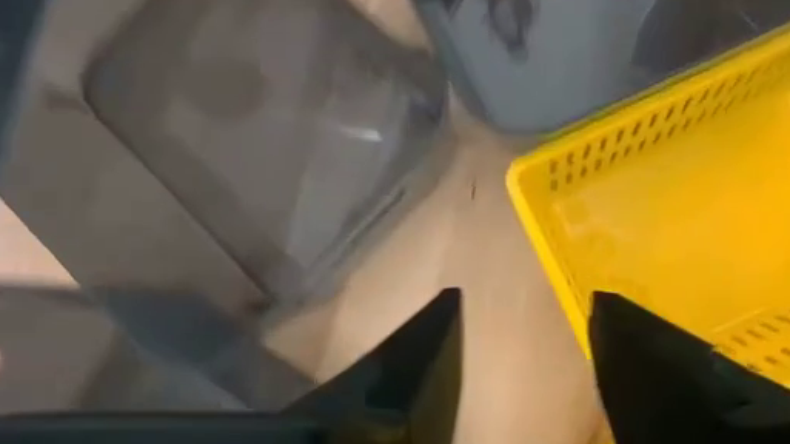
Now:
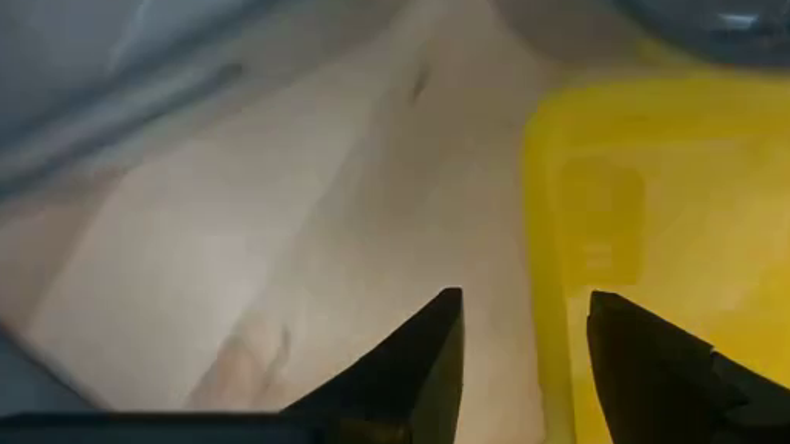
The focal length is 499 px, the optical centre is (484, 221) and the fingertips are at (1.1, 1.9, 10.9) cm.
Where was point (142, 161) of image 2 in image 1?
[357, 268]
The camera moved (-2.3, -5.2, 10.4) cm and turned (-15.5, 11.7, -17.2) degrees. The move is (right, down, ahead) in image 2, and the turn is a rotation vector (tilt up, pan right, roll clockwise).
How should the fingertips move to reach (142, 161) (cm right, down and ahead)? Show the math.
Same point in image 1: (357, 268)
Lens distortion: small
Corrected for the turn = (357, 268) rotated by (15.5, -11.7, 17.2) degrees = (249, 71)
Shift in x = 249 - 142 = 107 px
Pixels from centre = 249 - 484 = -235 px
Depth = (focal length × move right - pixels from centre × move ahead) / shift = (499 × (-2.3) - (-235) × 10.4) / 107 = (-1147.7 - (-2444)) / 107 = 1296.3 / 107 = 12.1 cm
Right of the camera = (x - centre x) × depth / focal length = (142 - 484) × 12.1 / 499 = -8.3 cm
Down from the camera = (y - centre y) × depth / focal length = (161 - 221) × 12.1 / 499 = -1.5 cm
Offset = (right, down, depth) - fingertips = (-8.3, -1.5, 12.1) - (1.1, 1.9, 10.9) = (-9.4, -3.4, 1.2) cm
Between the fingers? no
